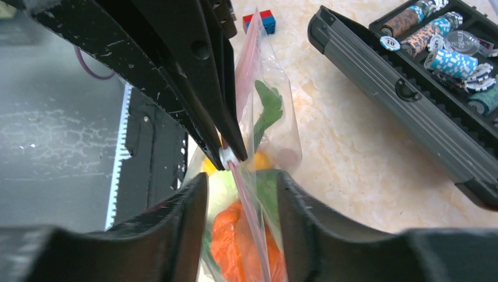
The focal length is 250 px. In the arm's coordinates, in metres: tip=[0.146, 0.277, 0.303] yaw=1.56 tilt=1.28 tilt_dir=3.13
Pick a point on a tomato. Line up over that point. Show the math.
Tomato: pixel (235, 234)
Where the gripper would land: (242, 184)
Offset right in the image ≈ -0.007 m
Offset up in the image ≈ -0.027 m
Image right, in the arm's axes = (cos(yaw), sin(yaw)) = (cos(1.56), sin(1.56)) = (0.011, 1.000)
Image up, in the arm's axes = (-sin(yaw), cos(yaw)) = (-1.000, 0.011)
Move = offset right × image right + offset up × image up = -0.007 × (0.011, 1.000) + (-0.027) × (-1.000, 0.011) = (0.027, -0.007) m
Target = tip + move = (0.146, 0.277) + (0.027, -0.007) = (0.173, 0.270) m
Distance to move = √(0.027² + (-0.007)²) = 0.028 m
Lined up to begin with (within 0.02 m)? 0.028 ≥ 0.02, so no
